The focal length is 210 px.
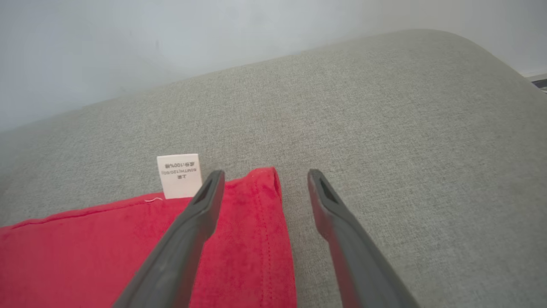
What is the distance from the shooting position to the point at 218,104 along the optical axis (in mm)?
203

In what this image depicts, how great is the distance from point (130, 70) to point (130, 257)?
1.204 ft

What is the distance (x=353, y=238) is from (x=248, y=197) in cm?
8.1

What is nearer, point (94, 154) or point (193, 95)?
point (94, 154)

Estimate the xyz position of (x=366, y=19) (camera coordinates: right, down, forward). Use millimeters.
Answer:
(166, -237, 367)

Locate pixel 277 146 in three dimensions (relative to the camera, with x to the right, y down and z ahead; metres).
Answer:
(0.004, -0.005, 0.164)

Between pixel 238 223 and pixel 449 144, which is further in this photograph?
pixel 449 144

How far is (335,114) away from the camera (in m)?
0.180

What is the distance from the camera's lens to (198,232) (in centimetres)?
7.4

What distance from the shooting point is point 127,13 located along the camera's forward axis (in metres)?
0.307

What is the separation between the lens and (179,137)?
0.589 feet

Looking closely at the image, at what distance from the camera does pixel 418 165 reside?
144 mm

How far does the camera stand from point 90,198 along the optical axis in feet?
0.494

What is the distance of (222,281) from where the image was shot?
0.113 metres

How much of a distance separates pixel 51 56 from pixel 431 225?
21.54 inches

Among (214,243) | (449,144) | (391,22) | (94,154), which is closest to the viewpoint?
(214,243)

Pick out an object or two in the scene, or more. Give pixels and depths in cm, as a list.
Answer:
- label (180, 175): 13.0 cm

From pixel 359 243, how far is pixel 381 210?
0.250ft
